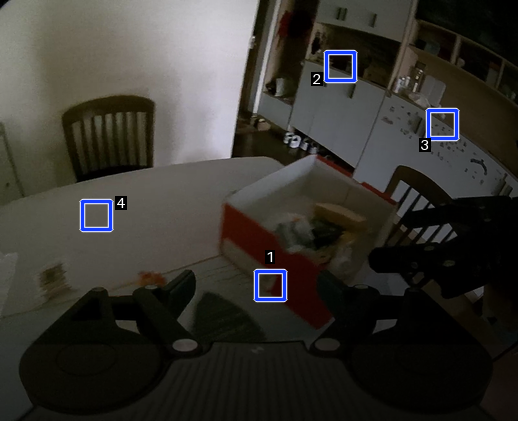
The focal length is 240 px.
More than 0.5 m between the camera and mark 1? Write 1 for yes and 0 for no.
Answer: 0
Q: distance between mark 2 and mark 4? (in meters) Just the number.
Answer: 2.581
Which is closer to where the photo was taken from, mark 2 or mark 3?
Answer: mark 3
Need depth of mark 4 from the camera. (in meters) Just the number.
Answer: 0.391
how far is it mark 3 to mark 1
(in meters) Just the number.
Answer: 1.777
